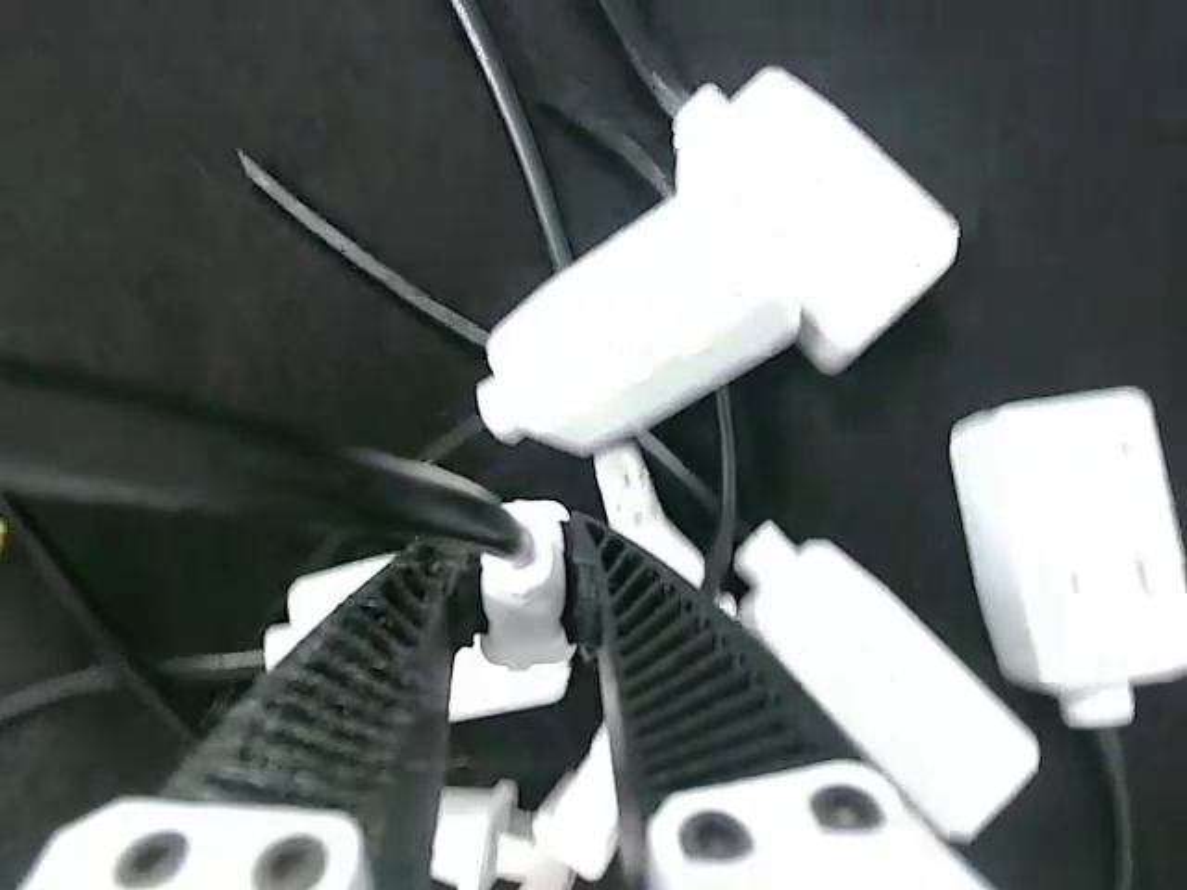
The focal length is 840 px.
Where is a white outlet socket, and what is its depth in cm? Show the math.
Pixel: (1072, 529)
Edges: (1045, 400), (1110, 725)
Size in the image = √((1110 - 1045)² + (725 - 400)²) = 331 px
Physical size ≈ 5.8 cm
Distance = focal length × physical size / size in the image = 840 × 5.8 / 331 = 14.7 cm
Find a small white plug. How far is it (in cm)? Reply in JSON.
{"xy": [525, 603], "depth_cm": 11.9}
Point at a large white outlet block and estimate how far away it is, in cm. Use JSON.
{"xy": [713, 308], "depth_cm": 13.3}
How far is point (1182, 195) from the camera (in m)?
0.169
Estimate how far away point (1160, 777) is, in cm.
15.8
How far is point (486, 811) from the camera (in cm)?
15.7
